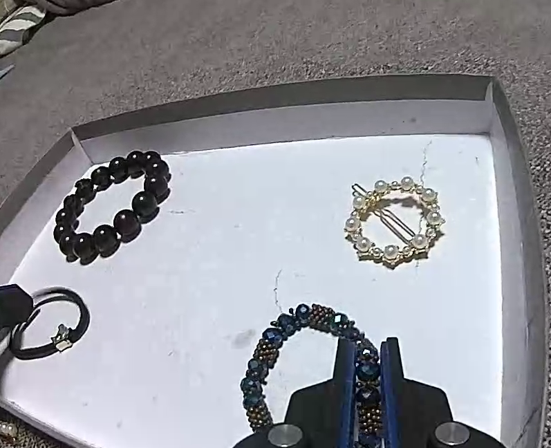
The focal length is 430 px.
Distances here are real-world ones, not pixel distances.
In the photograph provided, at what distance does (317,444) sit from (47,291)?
0.205 meters

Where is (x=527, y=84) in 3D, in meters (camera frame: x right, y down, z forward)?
(0.155, -0.093, 0.226)

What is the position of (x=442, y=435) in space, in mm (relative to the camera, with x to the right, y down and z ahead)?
(31, 42, 71)

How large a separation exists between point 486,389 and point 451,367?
1.4 cm

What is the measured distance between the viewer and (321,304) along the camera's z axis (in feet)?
0.524

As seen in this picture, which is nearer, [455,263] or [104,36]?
[455,263]

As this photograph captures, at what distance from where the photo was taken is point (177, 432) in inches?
5.56

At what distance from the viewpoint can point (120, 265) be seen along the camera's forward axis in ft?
0.711

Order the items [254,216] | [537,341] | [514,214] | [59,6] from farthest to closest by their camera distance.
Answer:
[59,6] → [254,216] → [514,214] → [537,341]

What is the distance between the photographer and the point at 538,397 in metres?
0.081

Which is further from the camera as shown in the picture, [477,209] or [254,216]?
[254,216]

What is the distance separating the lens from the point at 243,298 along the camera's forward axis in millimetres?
175

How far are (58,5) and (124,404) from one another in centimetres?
105.3

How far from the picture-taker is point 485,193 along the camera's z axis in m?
0.171

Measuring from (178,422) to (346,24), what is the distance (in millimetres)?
344

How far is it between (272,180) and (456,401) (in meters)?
0.143

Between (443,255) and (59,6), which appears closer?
(443,255)

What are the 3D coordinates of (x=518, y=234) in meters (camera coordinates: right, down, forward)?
(0.083, 0.003, 0.130)

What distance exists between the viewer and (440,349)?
13.1 centimetres

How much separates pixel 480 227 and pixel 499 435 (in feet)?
0.286

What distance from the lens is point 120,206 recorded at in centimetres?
25.5

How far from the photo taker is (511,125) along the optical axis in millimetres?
150

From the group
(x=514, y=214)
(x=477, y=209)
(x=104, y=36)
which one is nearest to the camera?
(x=514, y=214)
